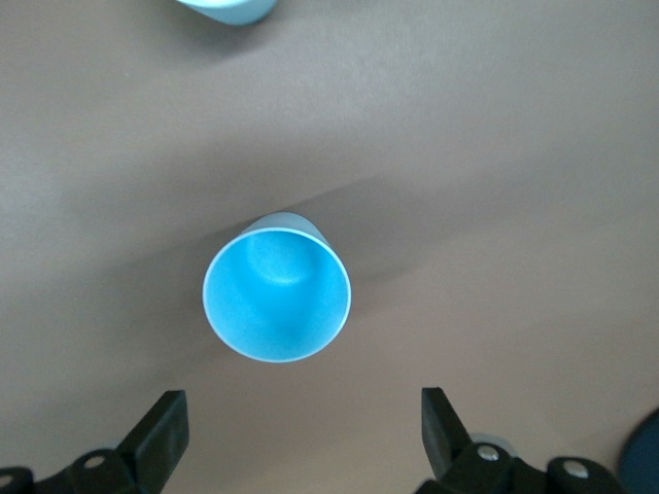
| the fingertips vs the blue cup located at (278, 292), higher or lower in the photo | lower |
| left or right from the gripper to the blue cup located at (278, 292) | left |
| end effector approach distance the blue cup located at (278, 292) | 11.7cm |
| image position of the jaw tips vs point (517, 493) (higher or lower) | higher |
